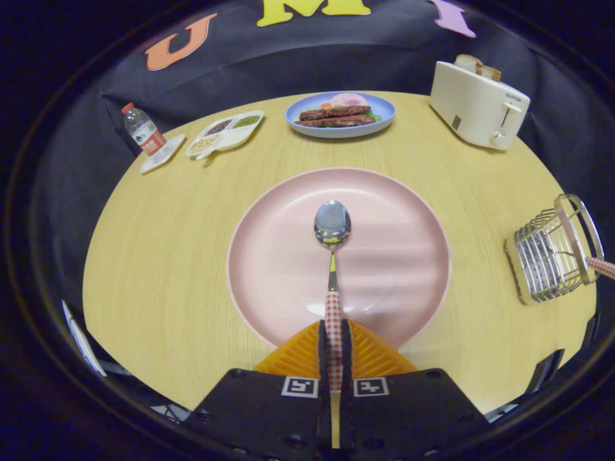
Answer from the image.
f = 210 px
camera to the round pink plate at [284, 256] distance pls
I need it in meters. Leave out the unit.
0.195
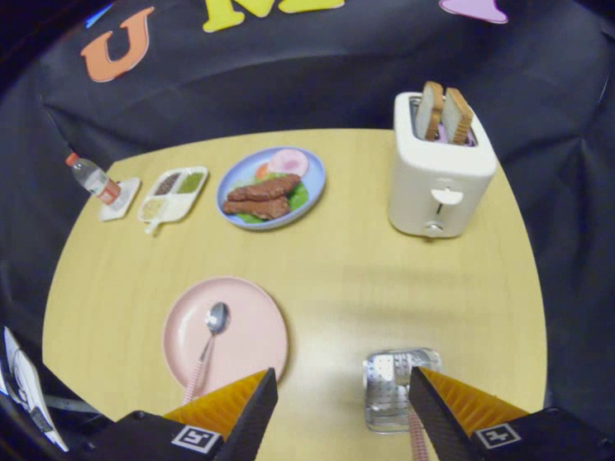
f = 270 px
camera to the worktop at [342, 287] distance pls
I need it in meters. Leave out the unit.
0.364
